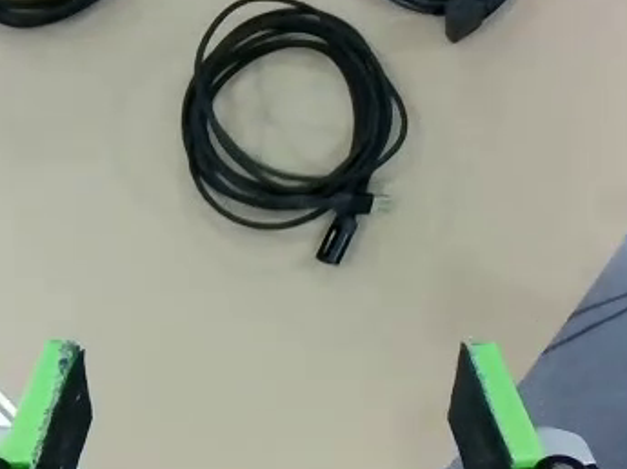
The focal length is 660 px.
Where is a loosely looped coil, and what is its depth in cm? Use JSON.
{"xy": [197, 129], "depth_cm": 41.5}
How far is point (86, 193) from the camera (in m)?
0.427
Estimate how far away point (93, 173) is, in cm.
42.8
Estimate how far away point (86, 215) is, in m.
0.425
